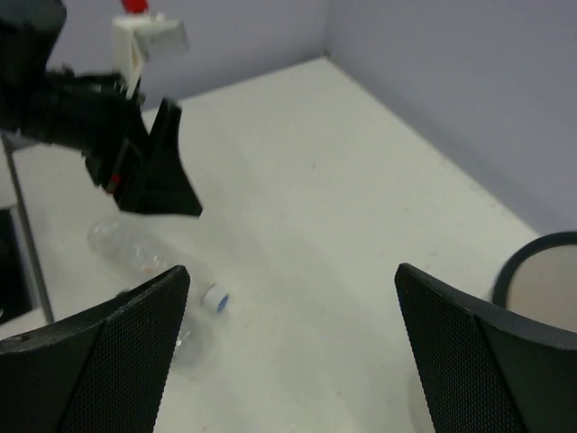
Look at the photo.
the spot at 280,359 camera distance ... 44.9 cm
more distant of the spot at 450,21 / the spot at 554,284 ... the spot at 450,21
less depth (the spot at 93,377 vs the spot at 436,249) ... the spot at 93,377
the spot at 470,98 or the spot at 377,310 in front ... the spot at 377,310
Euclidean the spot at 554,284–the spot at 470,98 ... 41.6 cm
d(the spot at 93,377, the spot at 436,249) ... 55.3 cm
